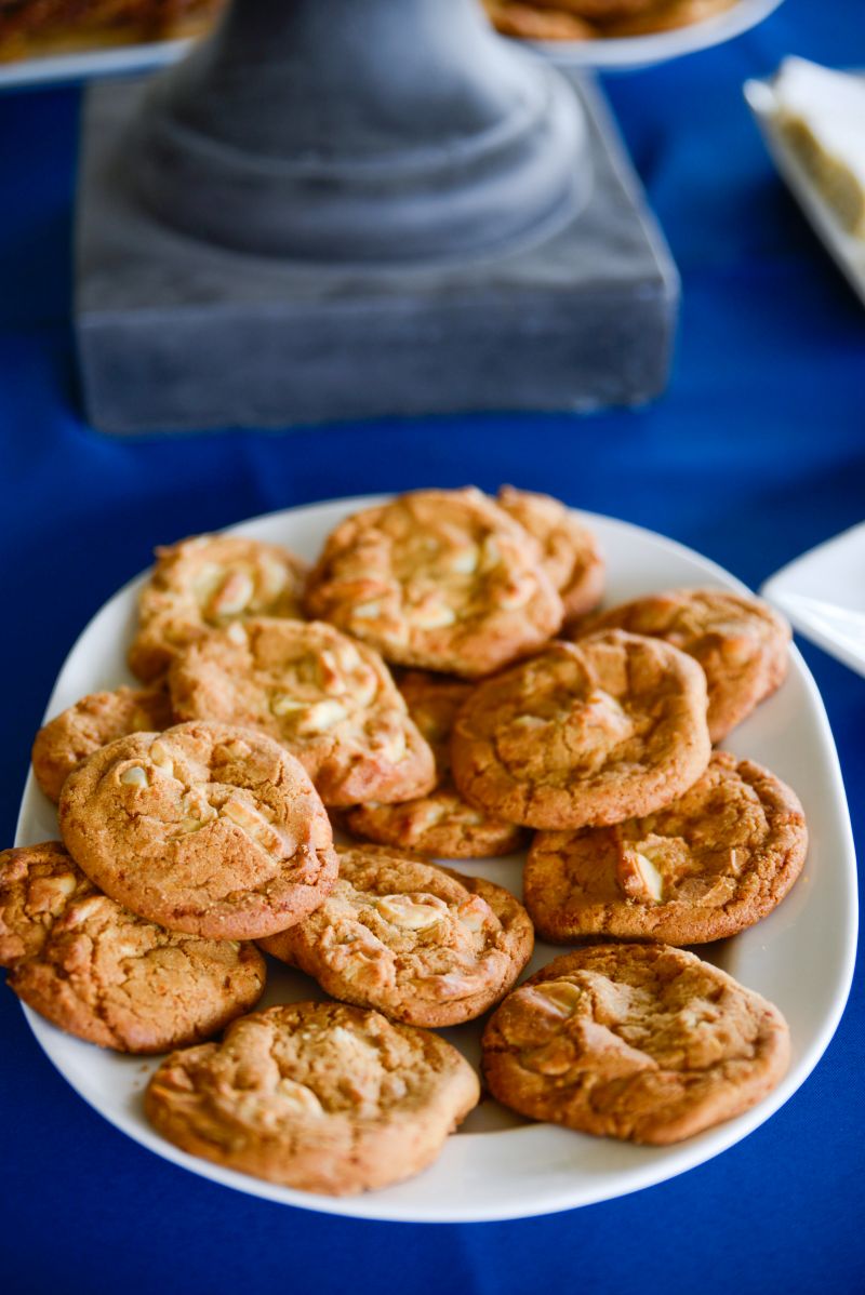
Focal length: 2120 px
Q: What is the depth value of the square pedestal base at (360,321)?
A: Somewhere near 68.2 cm.
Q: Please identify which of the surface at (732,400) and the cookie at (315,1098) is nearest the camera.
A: The cookie at (315,1098), I think.
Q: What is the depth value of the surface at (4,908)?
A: 49.3 cm or so.
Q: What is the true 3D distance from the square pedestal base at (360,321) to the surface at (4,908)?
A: 26.2 cm
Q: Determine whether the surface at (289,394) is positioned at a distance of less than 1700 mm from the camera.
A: yes
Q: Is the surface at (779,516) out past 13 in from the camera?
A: yes
